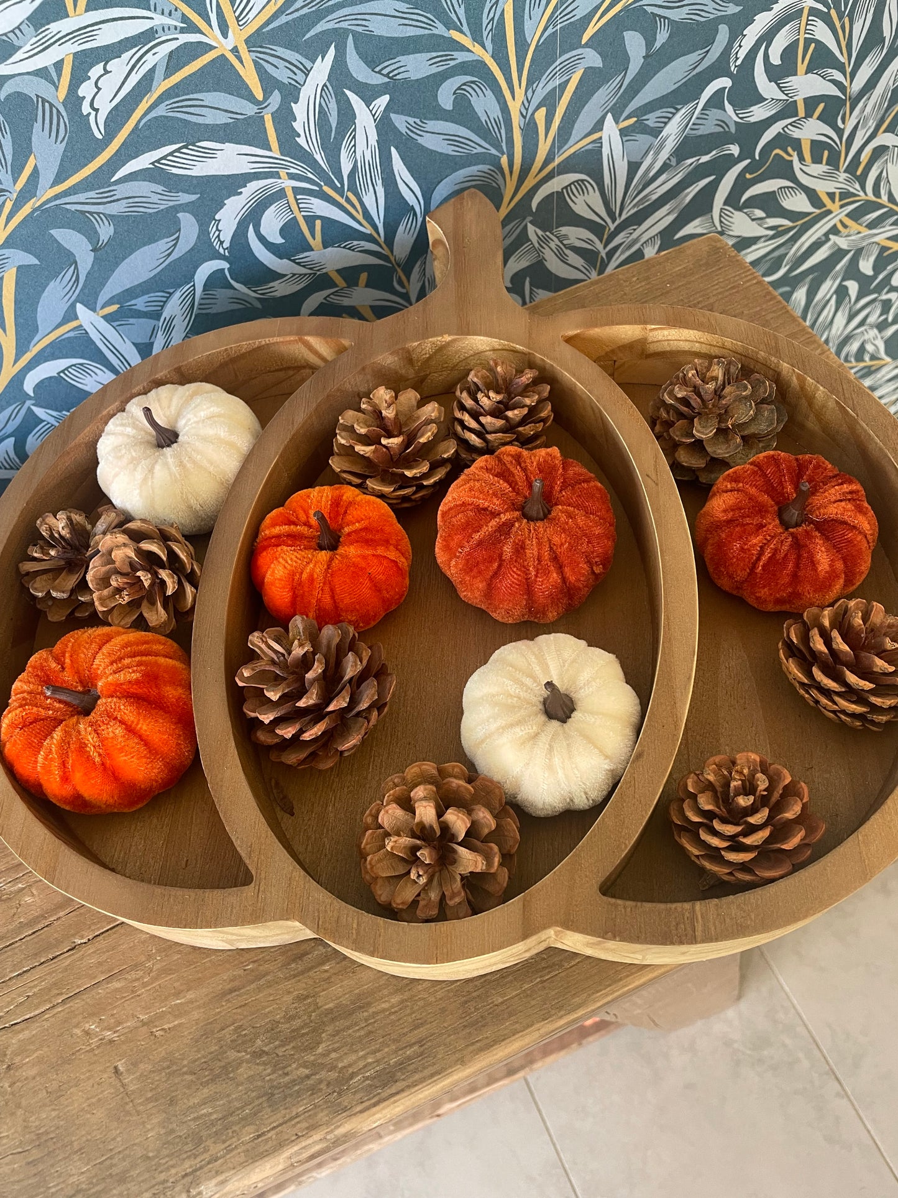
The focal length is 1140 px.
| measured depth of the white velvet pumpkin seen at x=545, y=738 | 455mm |
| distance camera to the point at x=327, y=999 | 458mm |
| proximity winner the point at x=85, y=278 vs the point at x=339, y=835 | the point at x=339, y=835 |
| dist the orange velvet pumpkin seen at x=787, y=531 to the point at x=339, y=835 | 228mm |
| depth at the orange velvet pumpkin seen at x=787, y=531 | 487mm |
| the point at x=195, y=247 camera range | 541mm |
